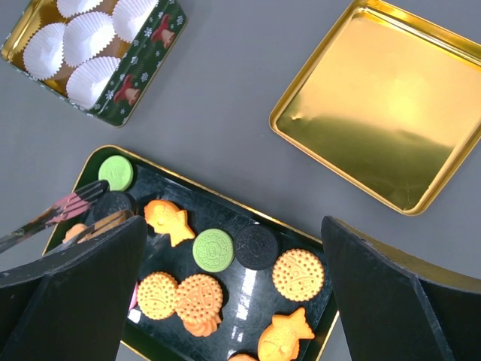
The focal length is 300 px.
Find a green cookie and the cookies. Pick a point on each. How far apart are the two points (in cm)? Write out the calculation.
Green cookie: pixel (116, 171), depth: about 34.6 cm
Cookies: pixel (299, 274), depth: about 28.1 cm
Gap across the image: about 22.6 cm
Depth gap = 34.6 - 28.1 = 6.5 cm
Total distance = sqrt(gap across the image^2 + depth gap^2) = sqrt(22.6^2 + 6.5^2) = 23.5 cm
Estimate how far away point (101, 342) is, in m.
0.101
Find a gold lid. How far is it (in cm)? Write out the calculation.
Position in the image: (383, 113)
Edges: (316, 48), (471, 150)
Span in pixels = sqrt((471 - 316)^2 + (150 - 48)^2) = 186 px
Real span: about 18.0 cm
Distance from the camera = focal length * real span / span in pixels = 300 * 18.0 / 186 = 29.0 cm
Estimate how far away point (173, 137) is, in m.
0.349
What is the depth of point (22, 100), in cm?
41.1
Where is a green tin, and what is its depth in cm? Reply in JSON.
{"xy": [143, 79], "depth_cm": 35.5}
